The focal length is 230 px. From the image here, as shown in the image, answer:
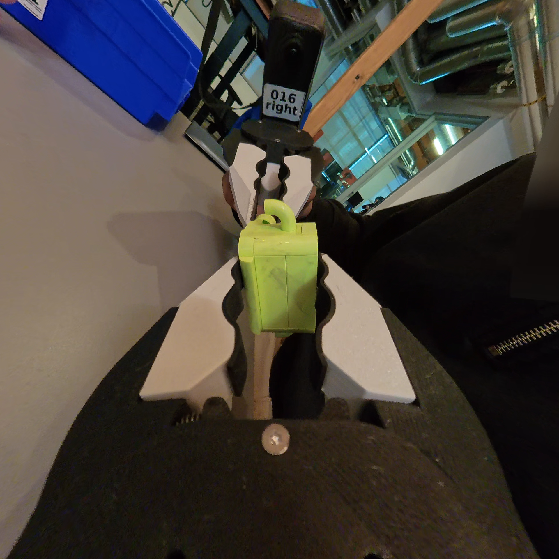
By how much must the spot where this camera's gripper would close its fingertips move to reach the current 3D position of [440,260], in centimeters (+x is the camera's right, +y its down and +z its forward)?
(16.9, -0.5, 9.3)

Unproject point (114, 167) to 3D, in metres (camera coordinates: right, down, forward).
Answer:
(-0.149, -0.101, 0.213)

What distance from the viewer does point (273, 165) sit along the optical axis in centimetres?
23.3

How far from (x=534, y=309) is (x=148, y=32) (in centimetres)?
43.5

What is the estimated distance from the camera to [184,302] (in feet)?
0.31

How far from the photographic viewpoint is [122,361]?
0.233ft

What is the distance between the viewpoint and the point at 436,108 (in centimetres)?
322.4

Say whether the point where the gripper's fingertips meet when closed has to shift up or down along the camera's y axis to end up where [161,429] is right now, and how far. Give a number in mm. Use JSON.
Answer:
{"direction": "down", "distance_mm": 50}

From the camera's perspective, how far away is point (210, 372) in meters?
0.07

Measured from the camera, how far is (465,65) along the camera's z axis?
249.5cm

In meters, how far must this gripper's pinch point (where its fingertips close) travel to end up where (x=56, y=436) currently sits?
0.13

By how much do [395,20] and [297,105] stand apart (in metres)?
2.88

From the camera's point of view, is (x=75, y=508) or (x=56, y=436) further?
(x=56, y=436)

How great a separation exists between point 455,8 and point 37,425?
3.41m

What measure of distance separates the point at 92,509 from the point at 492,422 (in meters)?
0.21

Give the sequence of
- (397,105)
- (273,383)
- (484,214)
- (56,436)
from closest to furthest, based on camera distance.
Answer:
(56,436)
(273,383)
(484,214)
(397,105)

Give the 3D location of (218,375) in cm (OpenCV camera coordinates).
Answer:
(-1.8, 2.8, 6.8)

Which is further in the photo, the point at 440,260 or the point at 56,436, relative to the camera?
the point at 440,260

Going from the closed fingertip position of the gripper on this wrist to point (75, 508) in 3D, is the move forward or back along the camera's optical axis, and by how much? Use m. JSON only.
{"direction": "back", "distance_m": 0.109}

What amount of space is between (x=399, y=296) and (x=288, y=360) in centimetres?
14.1

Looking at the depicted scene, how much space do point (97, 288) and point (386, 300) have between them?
10.53 inches

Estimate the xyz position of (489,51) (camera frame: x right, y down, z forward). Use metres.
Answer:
(2.002, -2.172, 2.233)

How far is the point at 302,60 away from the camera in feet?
0.64

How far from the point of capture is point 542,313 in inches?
6.56

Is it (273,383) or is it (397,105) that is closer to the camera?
(273,383)

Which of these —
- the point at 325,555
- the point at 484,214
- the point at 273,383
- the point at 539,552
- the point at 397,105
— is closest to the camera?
the point at 325,555

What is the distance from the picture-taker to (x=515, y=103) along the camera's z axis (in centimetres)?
226.8
